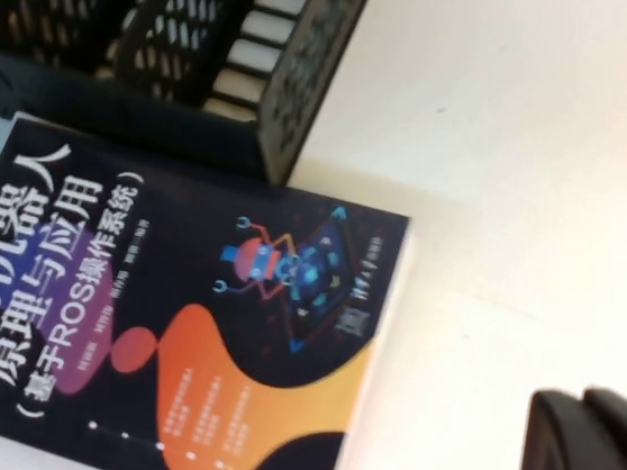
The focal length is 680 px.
How far from the spot at pixel (15, 127) is the spot at pixel (510, 415) (millimeters)?
Answer: 332 mm
What distance separates the spot at pixel (489, 73) from the camera (millimeters)?
Answer: 465 mm
Please report the distance between the lens and the spot at pixel (260, 155). Answer in millimeters.
Answer: 365 mm
Distance of the spot at pixel (260, 155) relative to the spot at pixel (90, 227) (millimeters)?
Answer: 106 mm
How far is the spot at pixel (457, 260) to the spot at pixel (132, 337) (millimeters)?
Answer: 198 mm
In this picture, how far from the camera is the spot at pixel (15, 127) (millimeters)?
Answer: 406 mm
